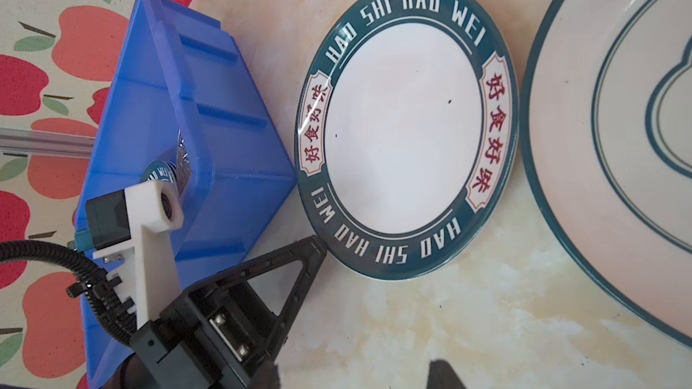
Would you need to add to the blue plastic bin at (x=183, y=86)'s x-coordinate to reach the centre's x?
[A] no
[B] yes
[B] yes

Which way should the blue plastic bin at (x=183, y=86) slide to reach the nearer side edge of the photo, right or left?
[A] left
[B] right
[A] left

